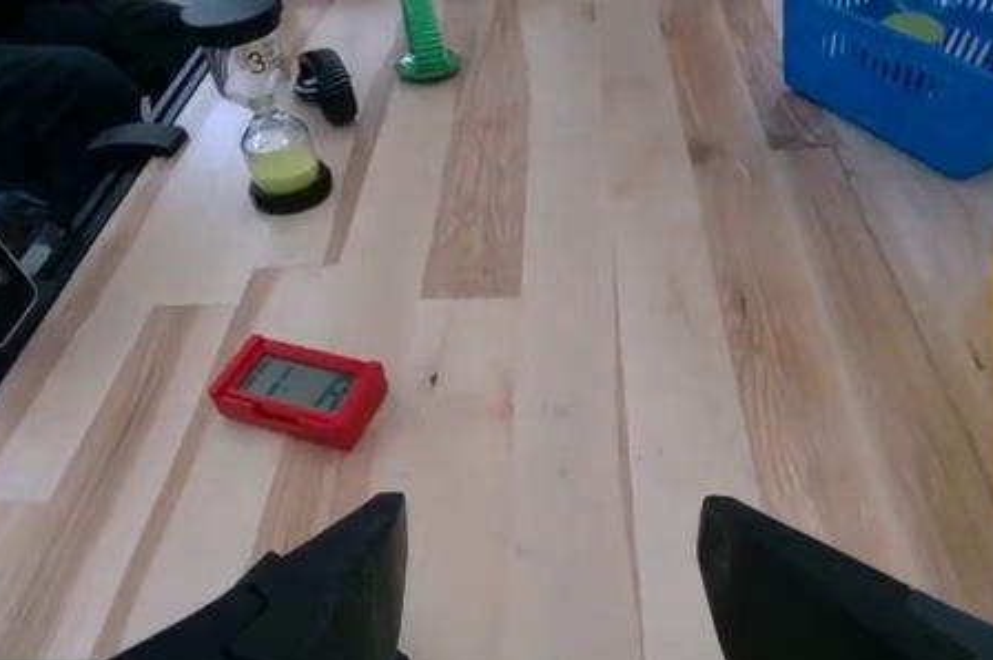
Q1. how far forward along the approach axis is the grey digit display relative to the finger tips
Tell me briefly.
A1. 17.8 centimeters from the fingertips.

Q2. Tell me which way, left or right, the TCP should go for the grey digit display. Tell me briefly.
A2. Left, judging by the image.

